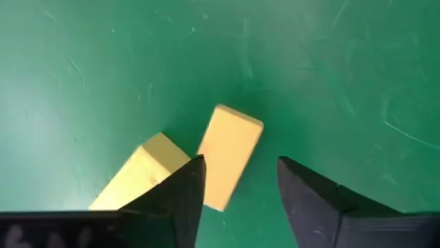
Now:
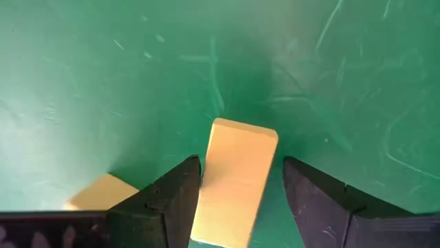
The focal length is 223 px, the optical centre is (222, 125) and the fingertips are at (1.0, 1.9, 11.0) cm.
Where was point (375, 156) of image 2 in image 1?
[375, 122]
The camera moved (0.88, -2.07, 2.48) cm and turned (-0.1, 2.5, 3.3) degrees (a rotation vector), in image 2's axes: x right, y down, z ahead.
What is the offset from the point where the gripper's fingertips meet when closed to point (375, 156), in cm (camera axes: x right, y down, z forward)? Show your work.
In image 1: (375, 122)
Lens distortion: small
Corrected for the turn = (375, 122) rotated by (0.1, -2.5, -3.3) degrees = (361, 113)
Shift in y = 113 - 156 = -43 px
Pixels from centre = 113 - 125 = -12 px
Depth = (focal length * move down - pixels from centre * move ahead) / shift = (223 * (-2.07) - (-12) * 2.48) / (-43) = (-461.61 - (-29.76)) / (-43) = -431.85 / (-43) = 10.0 cm
Right of the camera = (x - centre x) * depth / focal length = (375 - 222) * 10.0 / 223 = 6.9 cm
Down from the camera = (y - centre y) * depth / focal length = (156 - 125) * 10.0 / 223 = 1.4 cm
From the fingertips = (right, down, depth) - fingertips = (6.9, 1.4, 10.0) - (1.0, 1.9, 11.0) = (5.9, -0.5, -1.0) cm
Is that point where the fingertips would close? no
